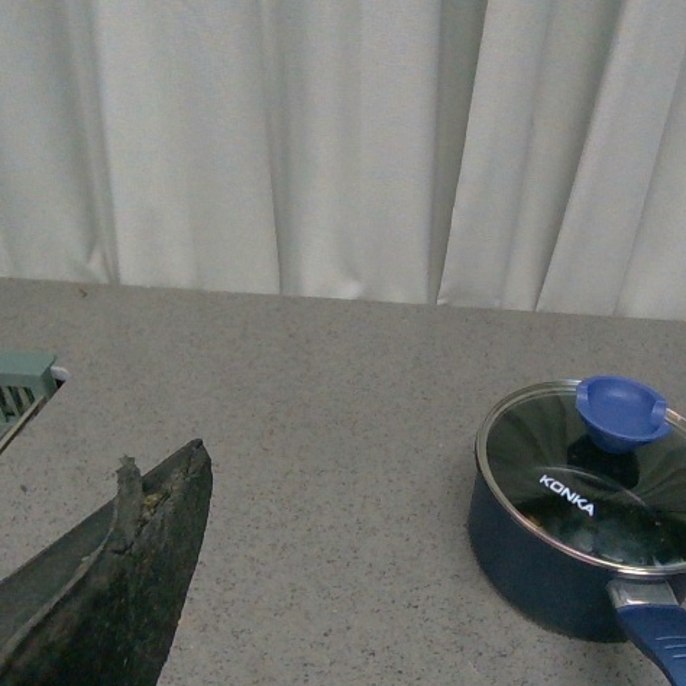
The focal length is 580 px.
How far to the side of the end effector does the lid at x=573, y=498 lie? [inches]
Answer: 3.8 in to the right.
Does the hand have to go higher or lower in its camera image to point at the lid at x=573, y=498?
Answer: Move down in the image.
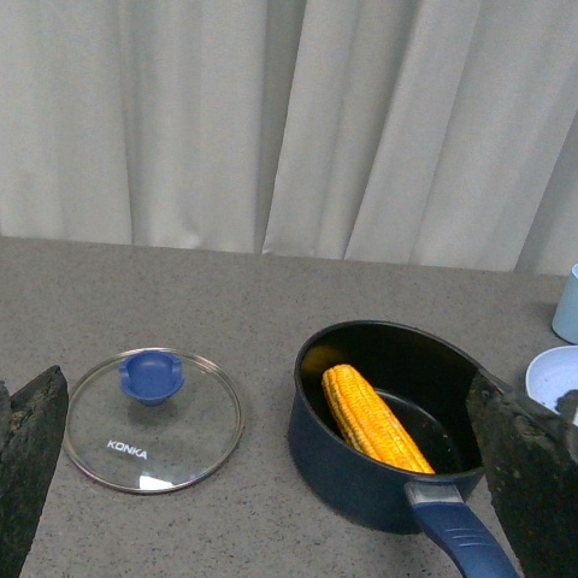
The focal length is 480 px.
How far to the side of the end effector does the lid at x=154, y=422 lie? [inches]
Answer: 2.7 in to the left.
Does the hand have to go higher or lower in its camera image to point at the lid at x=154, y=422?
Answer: Move down in the image.
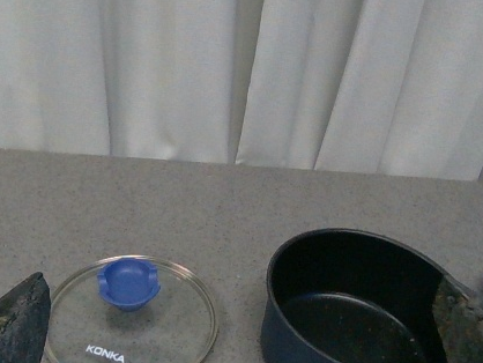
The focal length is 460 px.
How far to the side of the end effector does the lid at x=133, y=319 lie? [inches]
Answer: 2.8 in to the left.
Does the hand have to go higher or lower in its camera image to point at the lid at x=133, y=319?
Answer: Move down in the image.
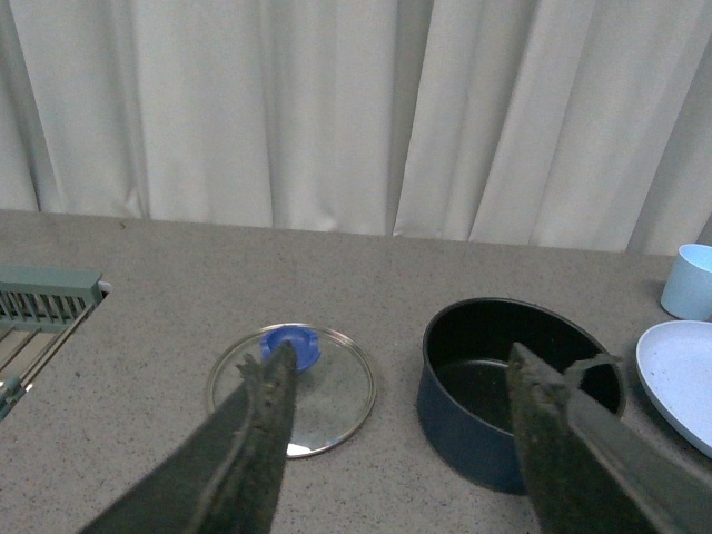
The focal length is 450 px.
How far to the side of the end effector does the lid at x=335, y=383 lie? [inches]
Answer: 1.2 in to the left.
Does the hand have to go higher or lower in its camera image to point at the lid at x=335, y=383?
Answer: Move down in the image.
